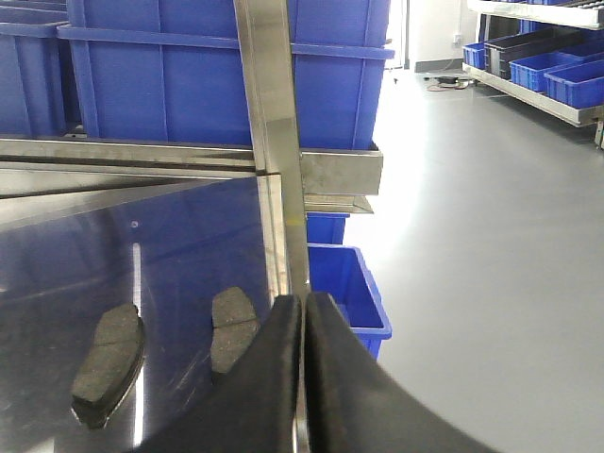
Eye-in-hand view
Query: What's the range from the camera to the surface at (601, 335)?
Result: 1575 mm
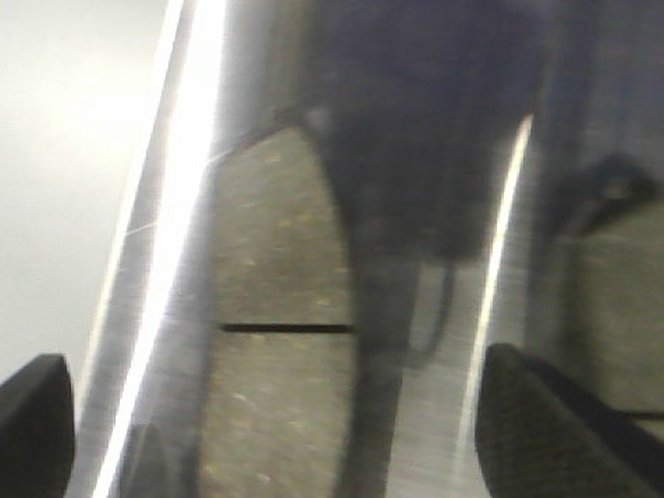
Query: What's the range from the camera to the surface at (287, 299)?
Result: 169 mm
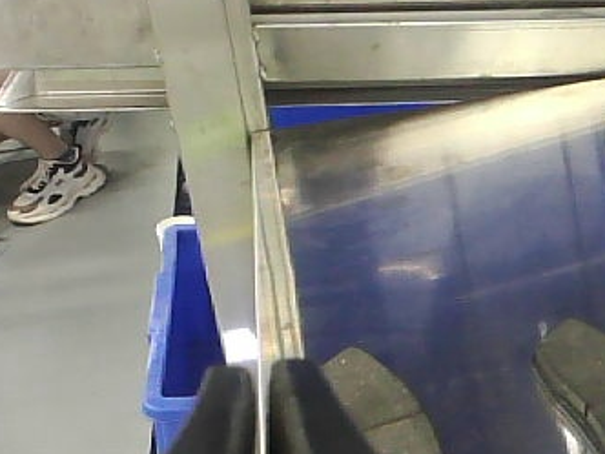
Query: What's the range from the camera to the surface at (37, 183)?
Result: 2661 mm
